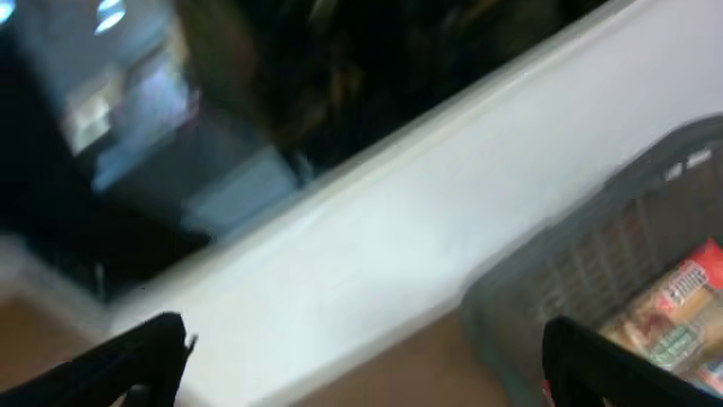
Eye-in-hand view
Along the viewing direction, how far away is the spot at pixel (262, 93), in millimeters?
677 millimeters
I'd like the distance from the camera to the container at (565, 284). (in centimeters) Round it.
50 centimeters
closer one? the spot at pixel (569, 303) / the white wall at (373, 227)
The spot at pixel (569, 303)
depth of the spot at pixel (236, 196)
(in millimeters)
739 millimeters
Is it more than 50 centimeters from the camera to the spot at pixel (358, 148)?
Yes
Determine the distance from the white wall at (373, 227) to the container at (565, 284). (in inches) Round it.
13 inches
